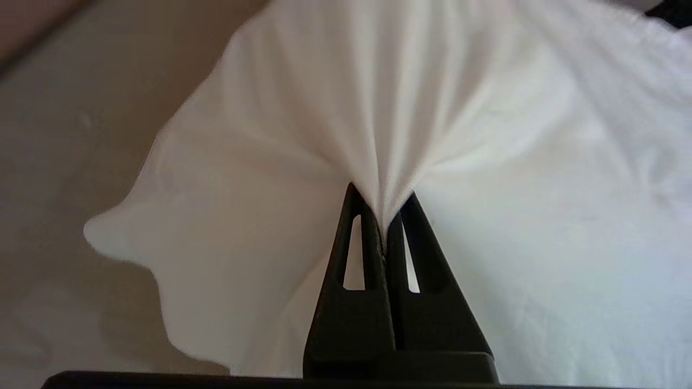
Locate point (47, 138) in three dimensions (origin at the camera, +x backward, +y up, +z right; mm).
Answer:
(-779, 135, -678)

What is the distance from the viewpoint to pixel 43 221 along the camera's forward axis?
67.4 centimetres

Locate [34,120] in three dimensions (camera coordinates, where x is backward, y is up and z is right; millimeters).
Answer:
(-792, 177, -721)

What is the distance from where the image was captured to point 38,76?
2.826 feet

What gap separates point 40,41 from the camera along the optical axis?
3.034 ft

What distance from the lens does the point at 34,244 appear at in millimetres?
651

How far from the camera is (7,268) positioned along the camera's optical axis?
62.3cm

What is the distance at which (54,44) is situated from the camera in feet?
3.06

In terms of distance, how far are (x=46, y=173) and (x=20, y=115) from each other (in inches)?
7.32

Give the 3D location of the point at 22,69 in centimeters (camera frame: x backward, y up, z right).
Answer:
(-87.7, 32.5, -82.7)

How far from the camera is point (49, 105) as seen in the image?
32.46 inches

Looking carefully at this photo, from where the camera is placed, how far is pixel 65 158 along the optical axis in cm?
75.6

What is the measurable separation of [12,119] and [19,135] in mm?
55

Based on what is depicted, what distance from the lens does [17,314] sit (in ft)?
1.91
